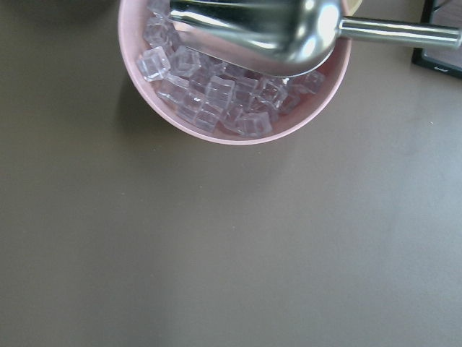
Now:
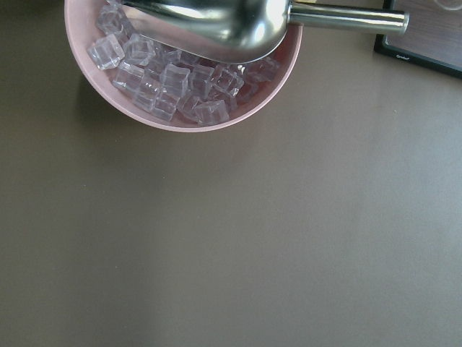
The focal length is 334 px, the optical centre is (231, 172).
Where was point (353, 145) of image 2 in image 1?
[390, 157]
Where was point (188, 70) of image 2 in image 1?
[232, 82]
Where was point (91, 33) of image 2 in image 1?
[138, 45]
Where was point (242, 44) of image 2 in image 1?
[291, 58]
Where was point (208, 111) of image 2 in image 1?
[251, 123]
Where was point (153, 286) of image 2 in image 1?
[189, 295]
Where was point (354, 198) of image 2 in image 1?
[390, 210]
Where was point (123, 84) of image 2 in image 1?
[167, 96]
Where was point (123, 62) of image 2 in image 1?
[169, 74]
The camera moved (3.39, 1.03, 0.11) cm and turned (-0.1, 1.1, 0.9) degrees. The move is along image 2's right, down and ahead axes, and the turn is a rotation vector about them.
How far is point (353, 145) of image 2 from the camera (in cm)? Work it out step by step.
Match in image 1: (390, 157)
Lens distortion: small
With the camera's turn undone = (390, 157) rotated by (0.1, -1.1, -0.9) degrees = (382, 154)
Parallax in x = 382 - 353 = 29 px
Pixels from centre = 382 - 231 = 151 px
Depth = (focal length * move right - pixels from centre * move ahead) / parallax = (334 * 3.39 - 151 * 0.11) / 29 = (1132.26 - 16.61) / 29 = 1115.65 / 29 = 38.5 cm
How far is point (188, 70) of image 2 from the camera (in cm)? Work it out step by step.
Match in image 1: (232, 82)
Lens distortion: small
With the camera's turn undone = (232, 82) rotated by (0.1, -1.1, -0.9) degrees = (224, 81)
Parallax in x = 224 - 188 = 36 px
Pixels from centre = 224 - 231 = -7 px
Depth = (focal length * move right - pixels from centre * move ahead) / parallax = (334 * 3.39 - (-7) * 0.11) / 36 = (1132.26 - (-0.77)) / 36 = 1133.03 / 36 = 31.5 cm
